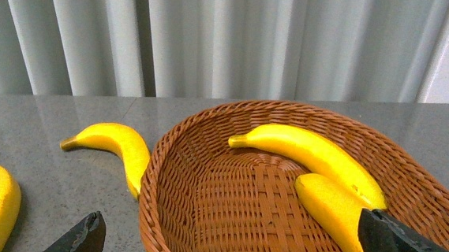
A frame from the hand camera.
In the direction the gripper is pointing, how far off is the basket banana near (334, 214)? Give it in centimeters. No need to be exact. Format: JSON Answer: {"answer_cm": 13}
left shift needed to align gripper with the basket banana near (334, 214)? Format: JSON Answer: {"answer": false}
